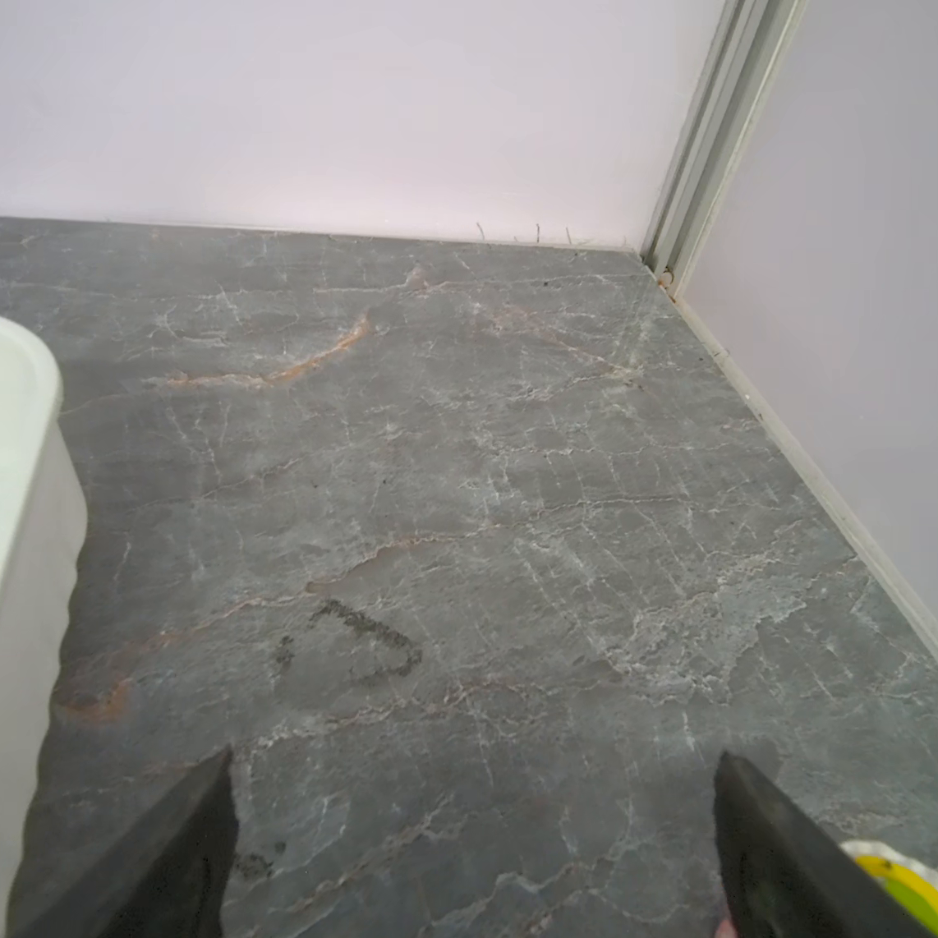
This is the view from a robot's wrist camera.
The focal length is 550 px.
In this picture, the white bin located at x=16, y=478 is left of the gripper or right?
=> left
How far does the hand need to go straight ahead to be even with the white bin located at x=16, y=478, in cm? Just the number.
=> 6.3
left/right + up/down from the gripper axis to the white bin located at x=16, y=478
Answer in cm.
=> left 11.3; up 2.4
